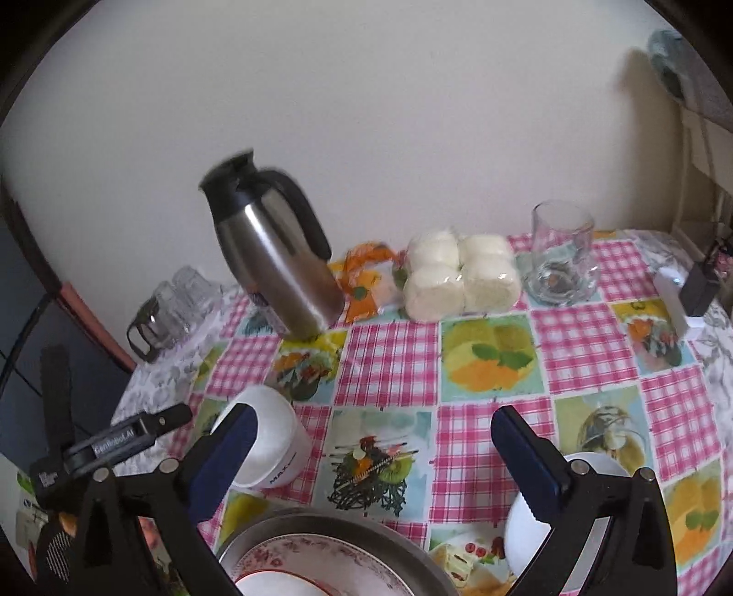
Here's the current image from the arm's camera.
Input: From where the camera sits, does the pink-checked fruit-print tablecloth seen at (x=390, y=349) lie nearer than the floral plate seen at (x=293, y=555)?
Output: No
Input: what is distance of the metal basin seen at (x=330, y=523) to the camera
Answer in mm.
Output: 178 mm
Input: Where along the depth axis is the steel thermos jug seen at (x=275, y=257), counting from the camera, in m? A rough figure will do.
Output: 0.33 m
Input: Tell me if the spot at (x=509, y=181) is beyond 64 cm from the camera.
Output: No
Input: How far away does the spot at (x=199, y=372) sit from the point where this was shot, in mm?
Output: 452 mm
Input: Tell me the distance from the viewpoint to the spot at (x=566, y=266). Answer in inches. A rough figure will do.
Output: 10 in
